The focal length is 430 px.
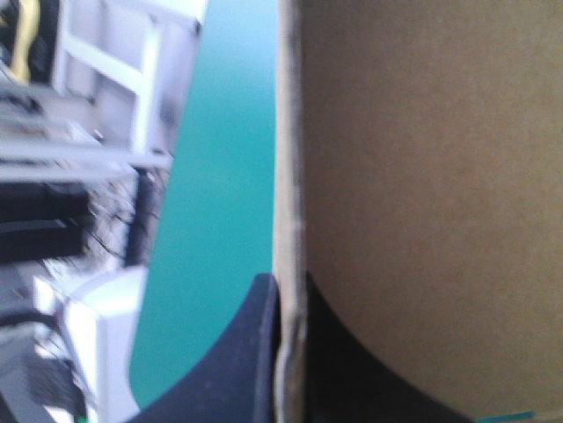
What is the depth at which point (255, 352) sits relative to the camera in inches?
3.08

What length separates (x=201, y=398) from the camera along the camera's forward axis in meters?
0.06

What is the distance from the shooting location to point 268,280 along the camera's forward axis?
4.34 inches

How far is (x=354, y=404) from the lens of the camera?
0.201 ft

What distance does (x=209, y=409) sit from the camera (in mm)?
61

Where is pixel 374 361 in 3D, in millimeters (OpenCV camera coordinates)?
(16, 29, 75)

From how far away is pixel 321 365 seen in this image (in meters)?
0.07

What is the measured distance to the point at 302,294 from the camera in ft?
0.33

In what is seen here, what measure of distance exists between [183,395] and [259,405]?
1.2cm

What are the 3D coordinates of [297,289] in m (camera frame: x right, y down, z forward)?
(0.005, 0.024, 0.103)

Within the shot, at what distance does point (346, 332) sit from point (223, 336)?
2.4 centimetres

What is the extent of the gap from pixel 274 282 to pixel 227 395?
4.5 cm

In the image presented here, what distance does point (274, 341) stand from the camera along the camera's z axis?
0.09 meters
